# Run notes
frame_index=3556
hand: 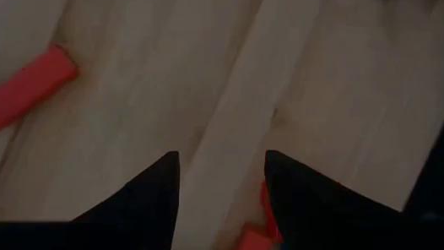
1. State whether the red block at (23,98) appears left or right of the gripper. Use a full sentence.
Relative to the gripper, the red block at (23,98) is on the left.
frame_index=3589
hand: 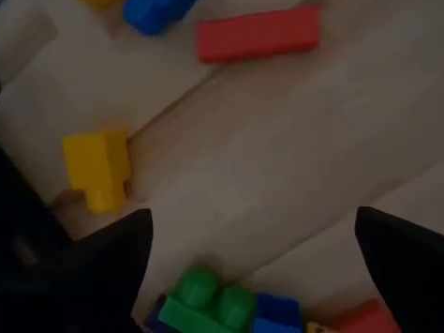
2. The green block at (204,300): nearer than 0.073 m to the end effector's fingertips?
no
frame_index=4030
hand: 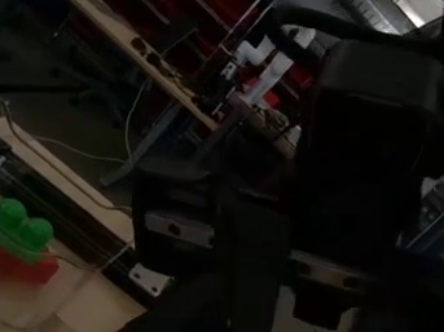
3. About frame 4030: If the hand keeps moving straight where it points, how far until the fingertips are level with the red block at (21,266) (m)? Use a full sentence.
The forward offset of the red block at (21,266) from the gripper's fingertips along the gripper's axis is 0.30 m.
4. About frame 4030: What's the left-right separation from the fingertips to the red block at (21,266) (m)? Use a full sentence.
Measured left/right from the fingertips, the red block at (21,266) sits 0.28 m left.
